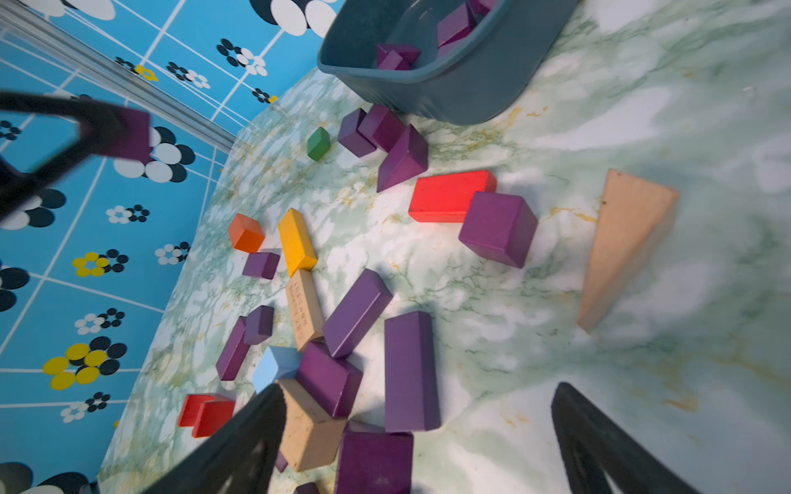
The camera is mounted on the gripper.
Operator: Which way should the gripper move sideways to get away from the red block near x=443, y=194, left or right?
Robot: Left.
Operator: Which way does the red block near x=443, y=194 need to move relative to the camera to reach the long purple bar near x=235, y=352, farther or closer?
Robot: Farther.
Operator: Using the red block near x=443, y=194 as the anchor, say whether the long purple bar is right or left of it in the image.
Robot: Left.
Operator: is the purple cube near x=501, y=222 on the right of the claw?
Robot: Yep.
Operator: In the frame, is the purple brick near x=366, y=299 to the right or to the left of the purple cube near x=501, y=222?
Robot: Left.
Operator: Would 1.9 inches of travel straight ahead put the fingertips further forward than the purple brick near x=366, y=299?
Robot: Nope.
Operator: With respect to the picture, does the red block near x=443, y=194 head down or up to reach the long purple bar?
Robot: Down.
